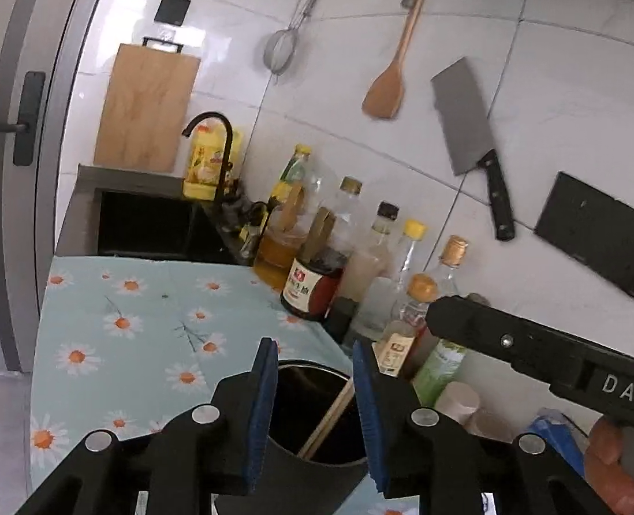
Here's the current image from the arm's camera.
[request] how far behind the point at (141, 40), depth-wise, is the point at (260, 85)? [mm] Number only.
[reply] 254
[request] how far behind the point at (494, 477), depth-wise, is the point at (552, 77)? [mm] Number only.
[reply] 299
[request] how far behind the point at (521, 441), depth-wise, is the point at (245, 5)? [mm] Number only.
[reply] 803
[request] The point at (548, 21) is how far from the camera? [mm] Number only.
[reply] 347
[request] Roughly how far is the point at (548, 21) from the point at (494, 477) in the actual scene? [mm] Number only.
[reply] 566
